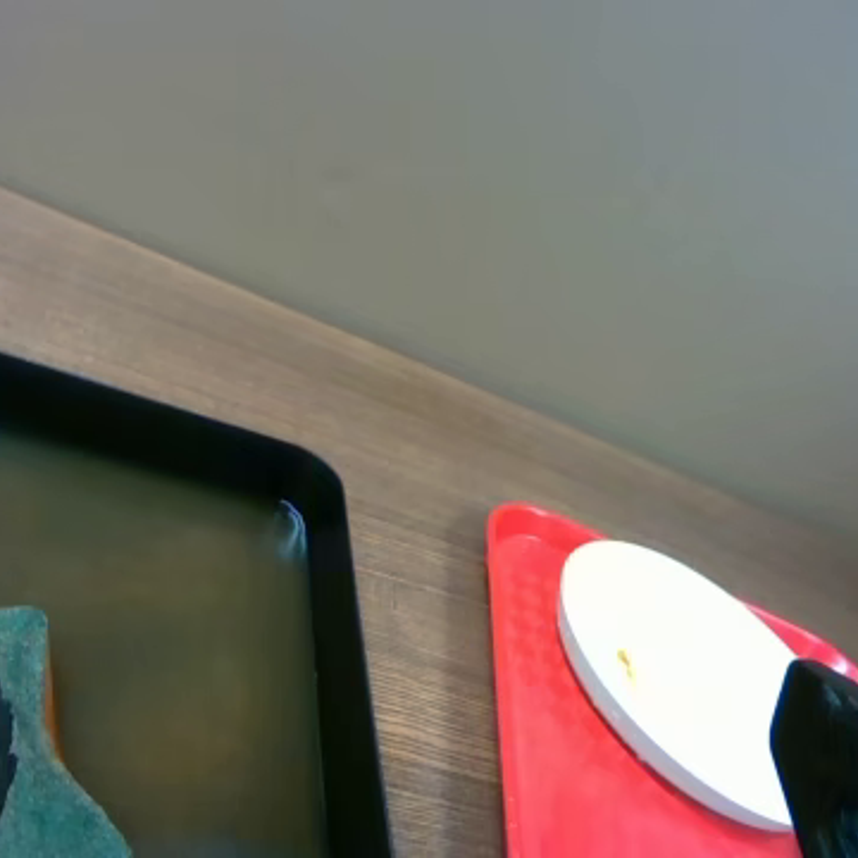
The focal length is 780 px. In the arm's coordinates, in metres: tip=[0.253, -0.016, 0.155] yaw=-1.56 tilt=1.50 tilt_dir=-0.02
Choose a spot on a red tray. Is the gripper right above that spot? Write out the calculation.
Red tray: pixel (544, 713)
Going straight down, the gripper lands: below the image
Error right in the image ≈ 0.161 m
Error up in the image ≈ 0.179 m
Image right, in the arm's axes = (cos(yaw), sin(yaw)) = (cos(-1.56), sin(-1.56)) = (0.011, -1.000)
Image up, in the arm's axes = (-sin(yaw), cos(yaw)) = (1.000, 0.011)
Move = error right × image right + error up × image up = 0.161 × (0.011, -1.000) + 0.179 × (1.000, 0.011) = (0.181, -0.159) m
New position = tip + move = (0.253, -0.016) + (0.181, -0.159) = (0.434, -0.175) m
Length of the move = √(0.181² + (-0.159)²) = 0.241 m
Lined up (within 0.02 m)? 0.241 ≥ 0.02, so no
